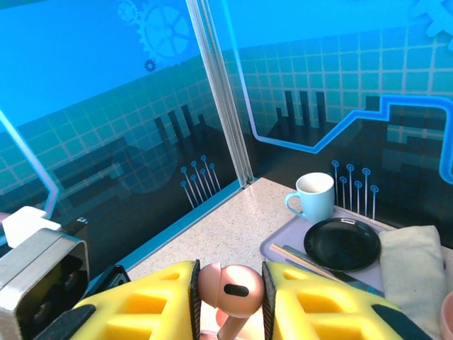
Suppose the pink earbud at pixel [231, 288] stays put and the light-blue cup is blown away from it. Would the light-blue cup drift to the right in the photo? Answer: yes
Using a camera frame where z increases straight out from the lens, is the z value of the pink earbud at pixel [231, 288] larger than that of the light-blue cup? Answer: no
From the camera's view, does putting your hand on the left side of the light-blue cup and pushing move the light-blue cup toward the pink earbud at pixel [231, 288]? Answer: no
